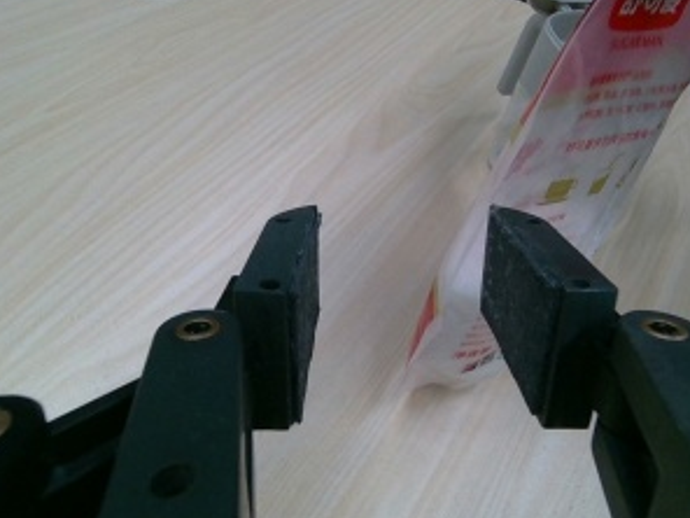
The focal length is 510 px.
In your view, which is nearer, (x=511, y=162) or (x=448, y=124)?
(x=511, y=162)

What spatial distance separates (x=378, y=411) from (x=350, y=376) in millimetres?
22

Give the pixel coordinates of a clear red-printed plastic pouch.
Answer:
(562, 145)

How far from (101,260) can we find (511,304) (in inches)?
9.55

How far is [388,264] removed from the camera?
0.29 metres

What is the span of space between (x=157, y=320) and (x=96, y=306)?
0.03m

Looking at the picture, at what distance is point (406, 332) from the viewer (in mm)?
268

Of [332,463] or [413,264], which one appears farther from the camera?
[413,264]

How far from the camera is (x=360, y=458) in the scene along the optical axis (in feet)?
0.74

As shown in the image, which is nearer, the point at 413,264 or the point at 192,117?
the point at 413,264

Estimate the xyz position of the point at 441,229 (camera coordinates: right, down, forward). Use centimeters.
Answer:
(6.1, -1.8, 31.4)

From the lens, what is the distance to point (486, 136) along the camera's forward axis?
37.4 cm

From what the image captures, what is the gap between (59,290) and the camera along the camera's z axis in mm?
263

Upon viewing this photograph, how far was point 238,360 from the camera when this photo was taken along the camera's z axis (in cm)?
6.9

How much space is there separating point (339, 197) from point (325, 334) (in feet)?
0.32

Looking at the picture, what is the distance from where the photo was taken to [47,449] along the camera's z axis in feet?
0.21

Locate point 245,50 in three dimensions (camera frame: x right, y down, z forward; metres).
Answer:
(-0.079, -0.168, 0.407)

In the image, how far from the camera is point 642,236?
0.33 metres
